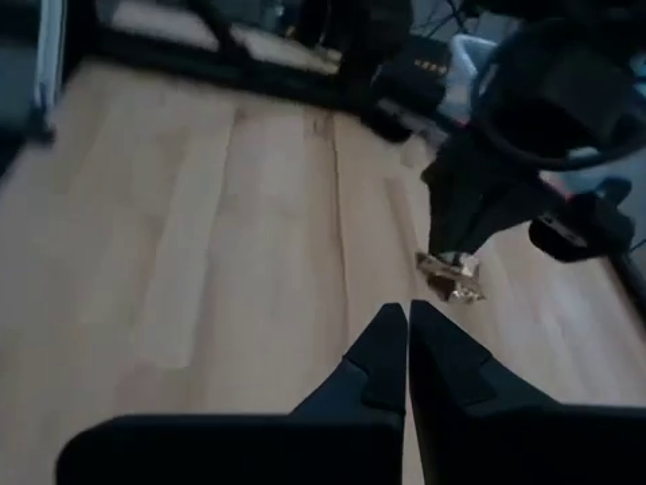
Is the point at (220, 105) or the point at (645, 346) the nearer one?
The point at (645, 346) is nearer.

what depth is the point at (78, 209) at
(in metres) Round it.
About 0.43 metres.

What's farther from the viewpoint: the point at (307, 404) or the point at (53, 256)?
My answer is the point at (53, 256).

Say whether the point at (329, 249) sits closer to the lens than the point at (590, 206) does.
no

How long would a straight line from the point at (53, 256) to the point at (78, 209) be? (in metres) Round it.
Just about 0.06 metres.

